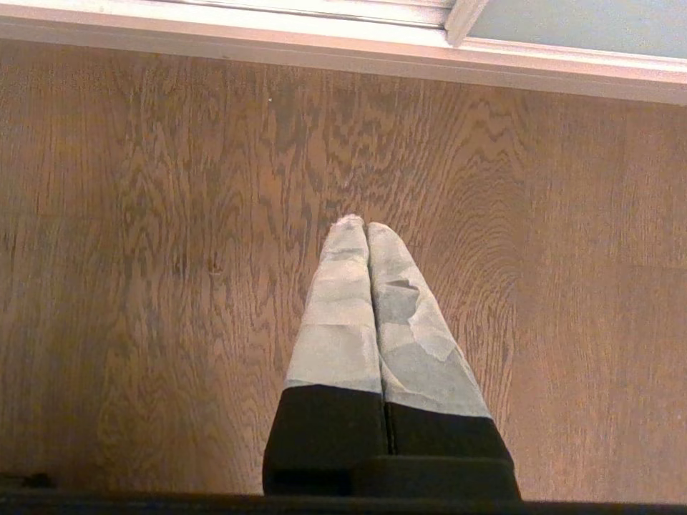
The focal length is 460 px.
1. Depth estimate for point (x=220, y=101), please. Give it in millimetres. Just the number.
604
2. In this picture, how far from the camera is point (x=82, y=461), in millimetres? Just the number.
577
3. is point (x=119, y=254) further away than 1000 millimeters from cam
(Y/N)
N
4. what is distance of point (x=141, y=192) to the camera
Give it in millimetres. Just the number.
592
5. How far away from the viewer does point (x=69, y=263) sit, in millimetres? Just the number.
581
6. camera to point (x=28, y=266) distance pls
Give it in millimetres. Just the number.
576
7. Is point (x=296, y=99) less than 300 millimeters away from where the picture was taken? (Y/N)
N
